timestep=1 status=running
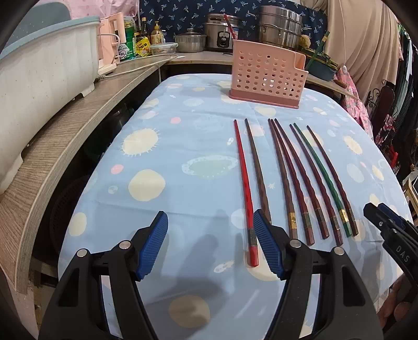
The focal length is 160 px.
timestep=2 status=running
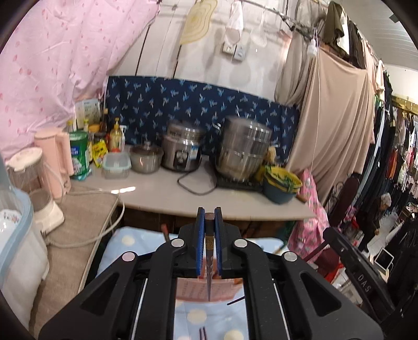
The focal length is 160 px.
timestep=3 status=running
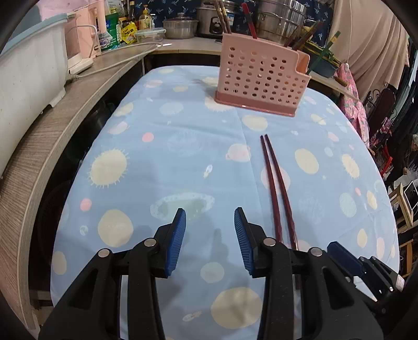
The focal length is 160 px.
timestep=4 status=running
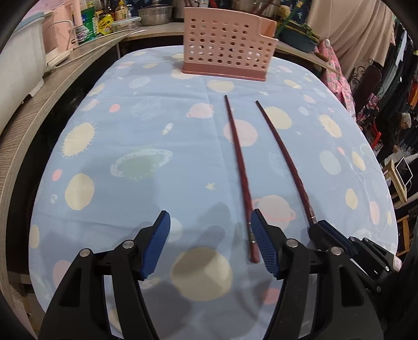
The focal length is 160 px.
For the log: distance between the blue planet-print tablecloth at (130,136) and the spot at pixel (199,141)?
Around 9.1 cm, point to point.

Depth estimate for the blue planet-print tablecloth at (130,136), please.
About 18.9 cm from the camera.

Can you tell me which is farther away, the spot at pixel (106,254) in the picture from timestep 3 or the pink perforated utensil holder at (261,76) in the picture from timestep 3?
The pink perforated utensil holder at (261,76) in the picture from timestep 3 is further away.

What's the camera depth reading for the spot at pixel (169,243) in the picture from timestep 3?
Somewhere near 7.6 cm.

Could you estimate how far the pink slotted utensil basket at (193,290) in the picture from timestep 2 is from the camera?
Roughly 29.4 cm from the viewpoint.

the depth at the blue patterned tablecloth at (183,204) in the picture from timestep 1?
Estimated at 17.3 cm.

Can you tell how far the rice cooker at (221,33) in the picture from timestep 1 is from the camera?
66.7 cm or so.

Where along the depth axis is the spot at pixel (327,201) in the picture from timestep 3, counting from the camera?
Its depth is about 19.8 cm.

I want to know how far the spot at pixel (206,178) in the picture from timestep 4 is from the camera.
16.9 cm.

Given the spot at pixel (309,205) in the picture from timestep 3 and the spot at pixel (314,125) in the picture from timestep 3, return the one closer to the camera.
The spot at pixel (309,205) in the picture from timestep 3 is closest.

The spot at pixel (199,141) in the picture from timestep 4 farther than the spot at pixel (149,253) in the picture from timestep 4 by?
The gap is 12.2 cm.

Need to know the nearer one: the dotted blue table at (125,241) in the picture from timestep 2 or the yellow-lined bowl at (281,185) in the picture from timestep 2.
The dotted blue table is nearer.

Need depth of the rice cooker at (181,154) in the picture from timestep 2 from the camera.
84.2 cm, roughly.

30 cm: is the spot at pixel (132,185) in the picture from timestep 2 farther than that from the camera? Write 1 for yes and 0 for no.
1

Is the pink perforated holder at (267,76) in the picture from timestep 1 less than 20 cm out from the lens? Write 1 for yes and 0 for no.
0

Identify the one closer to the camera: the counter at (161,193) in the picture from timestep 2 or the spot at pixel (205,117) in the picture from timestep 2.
The counter at (161,193) in the picture from timestep 2 sits closer.

